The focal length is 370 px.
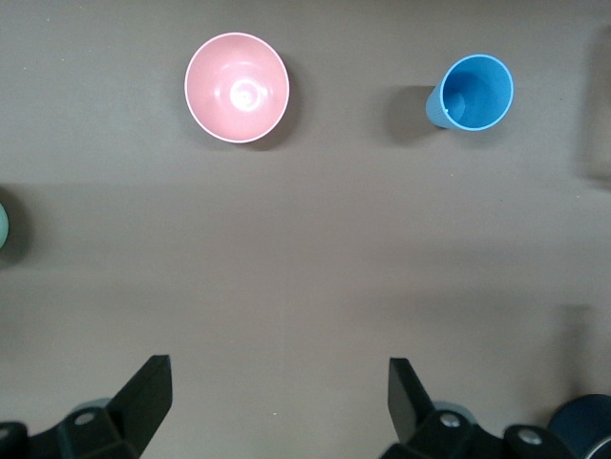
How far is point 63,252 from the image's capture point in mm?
574

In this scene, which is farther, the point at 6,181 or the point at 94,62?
the point at 6,181

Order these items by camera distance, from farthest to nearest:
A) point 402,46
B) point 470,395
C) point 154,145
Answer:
point 470,395
point 154,145
point 402,46

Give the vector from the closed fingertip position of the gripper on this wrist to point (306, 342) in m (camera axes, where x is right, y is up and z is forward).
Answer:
(0.009, -0.117, 0.421)

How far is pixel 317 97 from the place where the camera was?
522 millimetres

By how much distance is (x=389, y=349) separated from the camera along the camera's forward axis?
58.2 cm

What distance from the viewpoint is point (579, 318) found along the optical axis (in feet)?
1.848

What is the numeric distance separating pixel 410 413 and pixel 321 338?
1.578 feet

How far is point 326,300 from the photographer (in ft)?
1.877

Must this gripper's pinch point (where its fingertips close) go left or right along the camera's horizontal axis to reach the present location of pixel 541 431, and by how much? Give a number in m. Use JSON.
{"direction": "right", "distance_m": 0.072}

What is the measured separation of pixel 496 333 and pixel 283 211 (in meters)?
0.381

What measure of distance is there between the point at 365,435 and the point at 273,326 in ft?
0.796

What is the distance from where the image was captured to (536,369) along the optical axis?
579 mm

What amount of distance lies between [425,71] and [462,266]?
28.7 cm

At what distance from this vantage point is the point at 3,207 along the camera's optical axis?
564 mm

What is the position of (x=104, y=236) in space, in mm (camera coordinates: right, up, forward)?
(-315, -9, 568)

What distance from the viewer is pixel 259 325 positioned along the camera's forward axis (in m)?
0.583

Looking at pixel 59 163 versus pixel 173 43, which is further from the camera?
pixel 59 163

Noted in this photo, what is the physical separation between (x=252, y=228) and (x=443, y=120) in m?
0.301

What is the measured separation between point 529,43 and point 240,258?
508 millimetres

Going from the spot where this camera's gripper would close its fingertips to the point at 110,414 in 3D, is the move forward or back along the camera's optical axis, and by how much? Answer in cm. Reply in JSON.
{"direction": "back", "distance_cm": 5.2}

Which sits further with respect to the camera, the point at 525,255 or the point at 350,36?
the point at 525,255

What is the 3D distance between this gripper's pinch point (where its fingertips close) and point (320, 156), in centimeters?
40.9

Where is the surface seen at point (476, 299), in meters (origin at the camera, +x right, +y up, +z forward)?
(0.259, -0.105, 0.563)

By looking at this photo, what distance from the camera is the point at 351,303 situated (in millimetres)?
571

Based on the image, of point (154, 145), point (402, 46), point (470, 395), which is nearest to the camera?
point (402, 46)

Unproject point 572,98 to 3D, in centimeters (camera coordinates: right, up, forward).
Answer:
(36.9, 18.4, 51.0)
